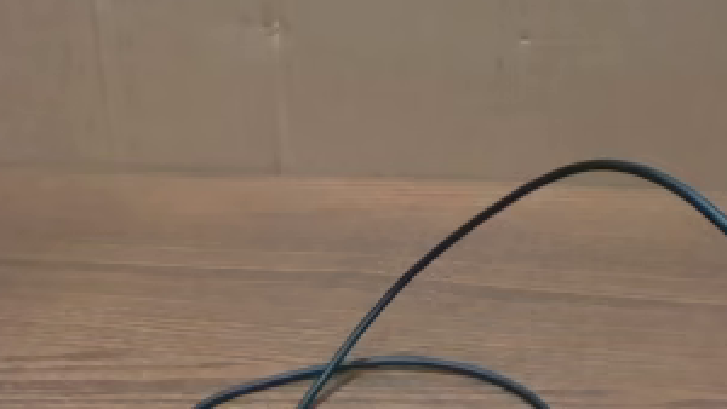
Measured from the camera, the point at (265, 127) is 641 mm away.
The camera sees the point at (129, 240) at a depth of 552 mm.
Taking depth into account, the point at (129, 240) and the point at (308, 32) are 206 mm apart.
